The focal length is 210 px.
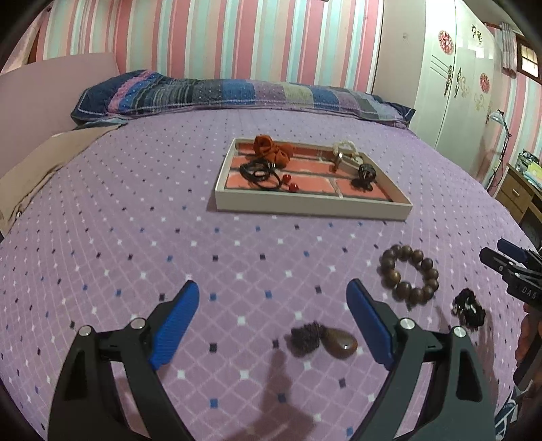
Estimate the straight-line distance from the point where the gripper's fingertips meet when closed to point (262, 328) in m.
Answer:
0.07

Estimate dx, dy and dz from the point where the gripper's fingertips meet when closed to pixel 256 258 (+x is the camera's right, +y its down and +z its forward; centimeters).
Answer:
(-1.6, 0.6, 10.4)

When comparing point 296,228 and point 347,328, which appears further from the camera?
point 296,228

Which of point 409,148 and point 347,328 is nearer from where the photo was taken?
point 347,328

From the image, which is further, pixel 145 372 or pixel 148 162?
pixel 148 162

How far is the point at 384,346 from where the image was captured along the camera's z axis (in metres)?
0.06

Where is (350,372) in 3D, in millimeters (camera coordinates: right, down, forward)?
(70, 132, 139)

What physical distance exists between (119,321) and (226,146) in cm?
45.9

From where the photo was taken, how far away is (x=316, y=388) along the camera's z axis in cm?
12.9

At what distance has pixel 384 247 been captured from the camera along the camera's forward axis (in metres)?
0.27

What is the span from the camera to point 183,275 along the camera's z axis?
20.3 centimetres

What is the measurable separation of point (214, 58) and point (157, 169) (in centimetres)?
143.0

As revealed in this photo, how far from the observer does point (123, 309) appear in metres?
0.16

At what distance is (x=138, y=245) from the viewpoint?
225mm

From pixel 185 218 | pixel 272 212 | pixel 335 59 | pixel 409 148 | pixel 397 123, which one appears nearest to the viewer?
pixel 185 218

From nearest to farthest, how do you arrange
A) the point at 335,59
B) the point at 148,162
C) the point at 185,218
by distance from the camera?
the point at 185,218 → the point at 148,162 → the point at 335,59

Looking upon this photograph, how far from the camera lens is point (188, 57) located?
1.15m

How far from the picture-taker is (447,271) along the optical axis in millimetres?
231

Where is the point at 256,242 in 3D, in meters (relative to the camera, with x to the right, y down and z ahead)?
(-0.018, 0.024, 0.254)

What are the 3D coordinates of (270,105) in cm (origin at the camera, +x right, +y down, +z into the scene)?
(-0.1, -60.3, 95.7)

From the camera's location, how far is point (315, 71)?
1379mm

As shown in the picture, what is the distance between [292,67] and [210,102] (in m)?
0.93

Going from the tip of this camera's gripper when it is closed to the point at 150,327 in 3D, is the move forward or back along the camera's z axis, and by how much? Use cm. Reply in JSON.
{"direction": "back", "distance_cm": 6.3}

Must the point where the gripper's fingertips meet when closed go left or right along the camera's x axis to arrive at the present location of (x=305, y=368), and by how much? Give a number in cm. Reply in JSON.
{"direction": "right", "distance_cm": 2.9}

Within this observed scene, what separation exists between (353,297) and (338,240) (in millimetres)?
175

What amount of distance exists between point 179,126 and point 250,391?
0.79 meters

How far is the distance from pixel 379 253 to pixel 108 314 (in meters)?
0.34
